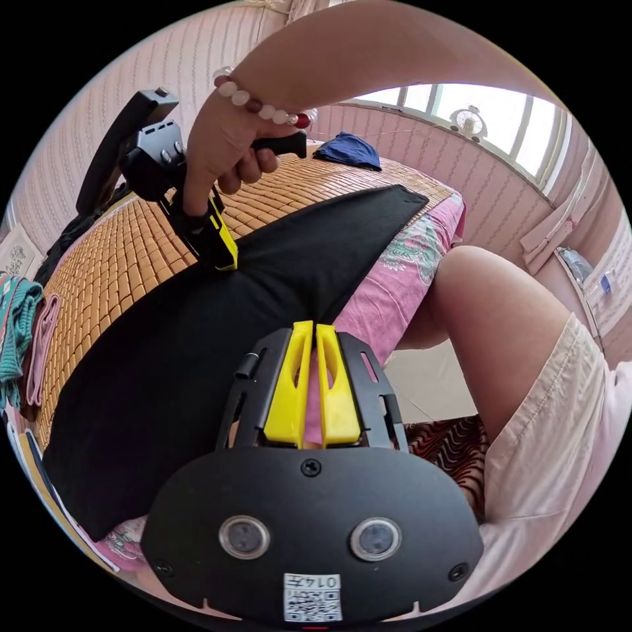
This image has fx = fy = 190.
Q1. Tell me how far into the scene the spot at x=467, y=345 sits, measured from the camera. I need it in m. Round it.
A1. ~0.24 meters.

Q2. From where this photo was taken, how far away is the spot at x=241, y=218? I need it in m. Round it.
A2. ~0.31 meters.

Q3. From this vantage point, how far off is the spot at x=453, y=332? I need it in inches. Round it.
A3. ~11 inches.

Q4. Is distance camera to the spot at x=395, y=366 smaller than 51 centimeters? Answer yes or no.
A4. No.

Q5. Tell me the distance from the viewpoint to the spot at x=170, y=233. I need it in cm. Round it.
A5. ~28 centimeters.

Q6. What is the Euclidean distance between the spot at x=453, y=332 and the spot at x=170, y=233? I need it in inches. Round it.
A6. ~23 inches.

